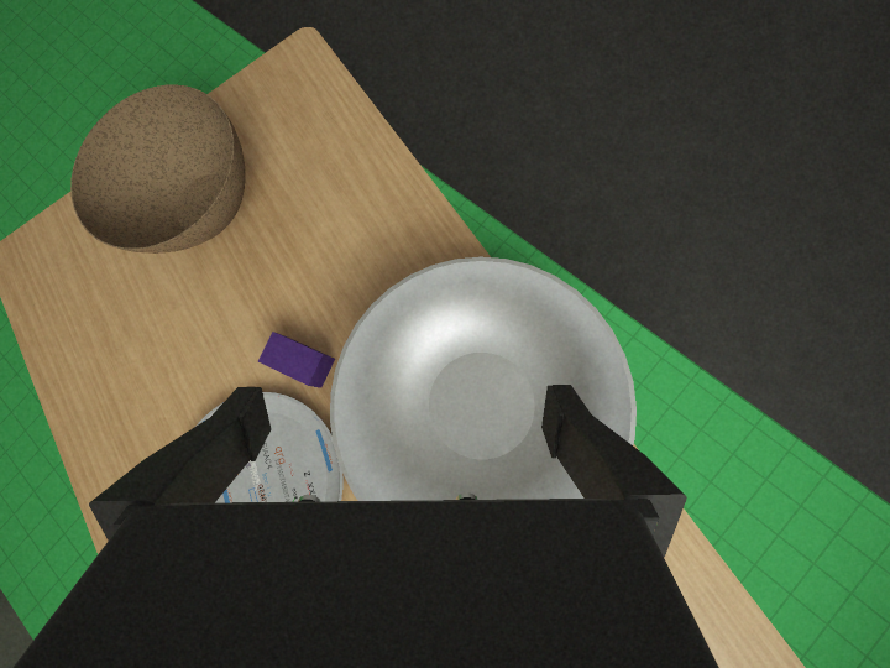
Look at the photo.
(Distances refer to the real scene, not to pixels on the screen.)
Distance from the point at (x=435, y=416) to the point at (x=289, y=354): 12.5 cm
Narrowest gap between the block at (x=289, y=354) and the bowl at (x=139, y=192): 9.2 cm
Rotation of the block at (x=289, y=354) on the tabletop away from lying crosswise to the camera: 24°
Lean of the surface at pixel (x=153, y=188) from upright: 41°
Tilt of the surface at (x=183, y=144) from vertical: 37°
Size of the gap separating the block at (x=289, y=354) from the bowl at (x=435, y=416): 3.7 cm
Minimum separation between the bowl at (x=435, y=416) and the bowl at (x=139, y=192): 14.3 cm
